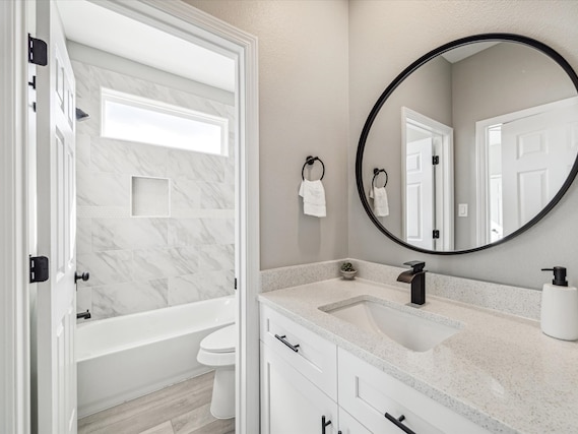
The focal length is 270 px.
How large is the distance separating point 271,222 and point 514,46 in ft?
4.04

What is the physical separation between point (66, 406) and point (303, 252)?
1272mm

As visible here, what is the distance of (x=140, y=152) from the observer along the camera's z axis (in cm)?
255

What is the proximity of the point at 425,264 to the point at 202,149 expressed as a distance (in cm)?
255

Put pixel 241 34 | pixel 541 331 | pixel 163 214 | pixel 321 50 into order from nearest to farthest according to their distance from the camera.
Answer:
1. pixel 541 331
2. pixel 241 34
3. pixel 321 50
4. pixel 163 214

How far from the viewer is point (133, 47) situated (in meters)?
2.31

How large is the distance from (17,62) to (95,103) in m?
1.75

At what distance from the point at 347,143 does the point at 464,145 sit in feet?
2.26

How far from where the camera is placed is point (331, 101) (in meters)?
1.61

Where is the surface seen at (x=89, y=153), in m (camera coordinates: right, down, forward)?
(-1.66, -0.53, 2.33)

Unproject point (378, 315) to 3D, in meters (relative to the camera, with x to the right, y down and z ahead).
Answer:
(0.42, 0.46, 1.22)

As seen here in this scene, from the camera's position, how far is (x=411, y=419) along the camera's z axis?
64 centimetres

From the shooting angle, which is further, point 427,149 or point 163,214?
point 163,214

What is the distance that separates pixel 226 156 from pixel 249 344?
225cm

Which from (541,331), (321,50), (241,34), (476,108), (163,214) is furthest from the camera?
(163,214)

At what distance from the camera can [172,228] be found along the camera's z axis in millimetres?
2711

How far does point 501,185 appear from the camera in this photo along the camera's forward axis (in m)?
1.01

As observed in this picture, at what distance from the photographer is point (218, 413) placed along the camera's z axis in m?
1.73

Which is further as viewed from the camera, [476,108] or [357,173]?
[357,173]

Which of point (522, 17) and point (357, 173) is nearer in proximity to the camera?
point (522, 17)

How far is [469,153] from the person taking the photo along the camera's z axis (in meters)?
1.10

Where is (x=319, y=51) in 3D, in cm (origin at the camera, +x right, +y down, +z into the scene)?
(18, -97, 156)

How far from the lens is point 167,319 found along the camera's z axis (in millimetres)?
2591
